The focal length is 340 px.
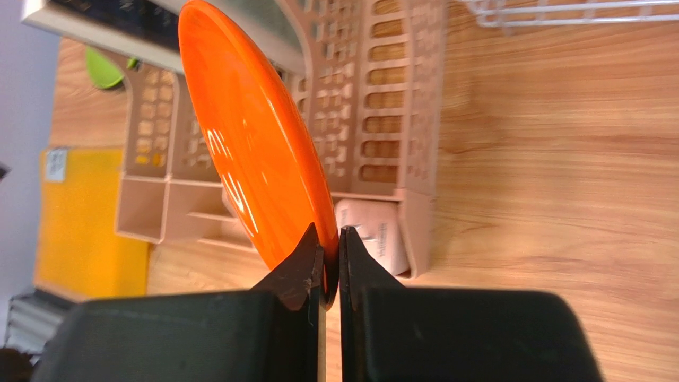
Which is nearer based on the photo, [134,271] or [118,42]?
[118,42]

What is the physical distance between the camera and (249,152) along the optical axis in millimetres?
193

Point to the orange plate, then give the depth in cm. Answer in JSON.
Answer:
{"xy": [255, 143], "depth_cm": 18.5}

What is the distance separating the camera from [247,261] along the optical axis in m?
0.399

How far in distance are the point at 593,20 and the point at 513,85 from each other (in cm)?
6.7

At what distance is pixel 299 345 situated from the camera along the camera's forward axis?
5.3 centimetres

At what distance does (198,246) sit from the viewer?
439mm

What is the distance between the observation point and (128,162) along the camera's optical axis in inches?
15.03

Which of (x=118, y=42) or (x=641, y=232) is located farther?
(x=118, y=42)

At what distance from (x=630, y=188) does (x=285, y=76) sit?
1.040ft

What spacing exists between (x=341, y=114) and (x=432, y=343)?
0.317 m

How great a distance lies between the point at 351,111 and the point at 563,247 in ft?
0.696

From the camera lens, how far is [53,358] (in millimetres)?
31

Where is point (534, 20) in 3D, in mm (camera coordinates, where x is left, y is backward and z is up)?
(-159, -269, 134)

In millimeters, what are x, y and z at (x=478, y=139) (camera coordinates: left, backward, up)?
(-122, -289, 42)

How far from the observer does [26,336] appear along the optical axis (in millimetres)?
636

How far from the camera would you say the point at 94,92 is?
587mm

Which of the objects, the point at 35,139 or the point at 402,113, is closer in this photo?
the point at 402,113
